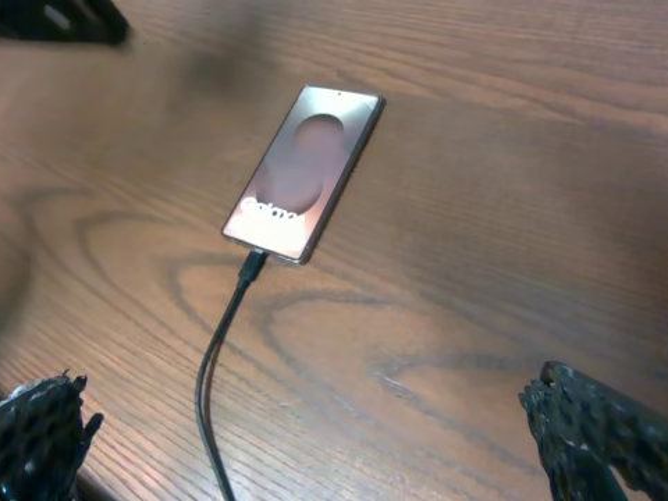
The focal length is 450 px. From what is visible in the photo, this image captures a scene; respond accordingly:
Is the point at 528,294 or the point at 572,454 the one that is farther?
the point at 528,294

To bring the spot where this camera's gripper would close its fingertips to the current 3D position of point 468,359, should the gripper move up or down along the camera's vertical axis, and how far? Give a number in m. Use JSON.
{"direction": "down", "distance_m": 0.034}

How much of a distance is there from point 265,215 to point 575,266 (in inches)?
8.69

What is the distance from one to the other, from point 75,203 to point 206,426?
0.833 feet

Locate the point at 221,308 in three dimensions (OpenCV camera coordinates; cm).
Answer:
(-8.6, 4.4, 33.8)

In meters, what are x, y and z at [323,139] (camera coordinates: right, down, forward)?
(-0.010, -0.092, 0.378)

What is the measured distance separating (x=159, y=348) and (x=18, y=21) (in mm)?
230

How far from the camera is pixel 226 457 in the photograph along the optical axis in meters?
0.293

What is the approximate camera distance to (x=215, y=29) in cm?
47.6

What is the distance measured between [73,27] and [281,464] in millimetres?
305

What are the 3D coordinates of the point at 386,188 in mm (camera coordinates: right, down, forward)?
(40, -48, 355)

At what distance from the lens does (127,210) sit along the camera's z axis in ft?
1.294

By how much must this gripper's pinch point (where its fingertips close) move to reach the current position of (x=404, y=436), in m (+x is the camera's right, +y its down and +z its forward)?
(0.051, 0.079, 0.185)

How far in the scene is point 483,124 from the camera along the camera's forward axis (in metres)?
0.363

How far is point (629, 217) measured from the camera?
0.311 metres

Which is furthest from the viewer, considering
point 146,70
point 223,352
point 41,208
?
point 146,70

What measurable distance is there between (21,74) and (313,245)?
460 mm

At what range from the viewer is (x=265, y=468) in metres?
0.286

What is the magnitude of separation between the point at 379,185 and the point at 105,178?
26.3 cm

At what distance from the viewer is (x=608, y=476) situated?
0.073m

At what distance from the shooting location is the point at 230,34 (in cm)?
46.8

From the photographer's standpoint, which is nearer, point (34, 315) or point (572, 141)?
point (572, 141)

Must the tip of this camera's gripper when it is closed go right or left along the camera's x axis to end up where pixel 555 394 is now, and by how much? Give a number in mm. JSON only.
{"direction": "right", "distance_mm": 49}

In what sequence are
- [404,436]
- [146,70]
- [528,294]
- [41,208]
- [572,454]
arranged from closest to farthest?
[572,454] < [404,436] < [528,294] < [41,208] < [146,70]

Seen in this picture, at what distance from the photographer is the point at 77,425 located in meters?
0.091

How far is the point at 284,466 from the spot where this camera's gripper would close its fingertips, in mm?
217

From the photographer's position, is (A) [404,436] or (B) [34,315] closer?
(A) [404,436]
